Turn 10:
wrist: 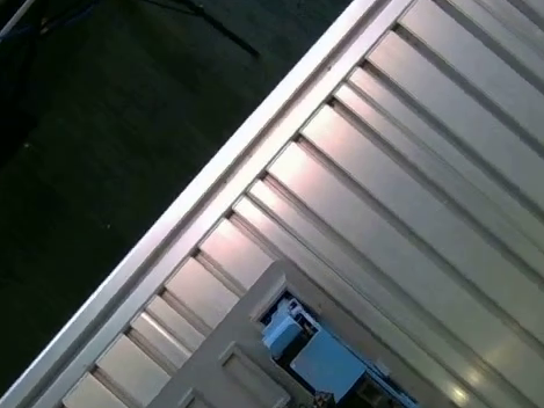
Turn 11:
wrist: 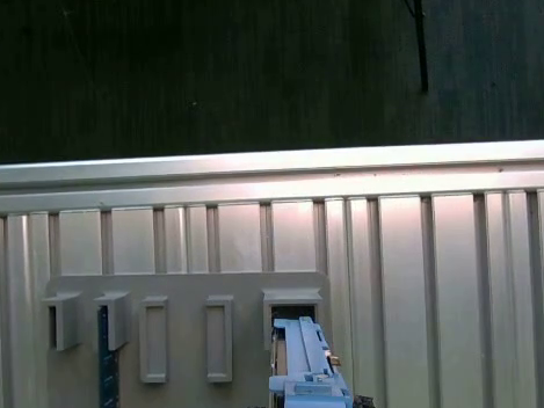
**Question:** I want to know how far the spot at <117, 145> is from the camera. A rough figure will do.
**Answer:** 46 inches

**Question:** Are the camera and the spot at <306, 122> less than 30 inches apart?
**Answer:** no

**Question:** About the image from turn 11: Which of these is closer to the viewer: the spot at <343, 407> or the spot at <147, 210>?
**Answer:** the spot at <343, 407>

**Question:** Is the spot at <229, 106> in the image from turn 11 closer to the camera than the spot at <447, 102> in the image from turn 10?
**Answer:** no

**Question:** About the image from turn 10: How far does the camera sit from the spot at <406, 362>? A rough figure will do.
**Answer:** 13 inches

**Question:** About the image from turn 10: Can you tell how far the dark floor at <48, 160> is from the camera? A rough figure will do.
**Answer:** 47 inches

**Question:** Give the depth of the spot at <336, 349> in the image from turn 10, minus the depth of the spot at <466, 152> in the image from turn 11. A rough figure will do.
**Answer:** -6 inches

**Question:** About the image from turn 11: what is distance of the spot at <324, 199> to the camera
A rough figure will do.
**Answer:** 13 inches

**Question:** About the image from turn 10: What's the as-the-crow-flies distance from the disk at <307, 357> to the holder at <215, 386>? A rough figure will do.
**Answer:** 7 inches

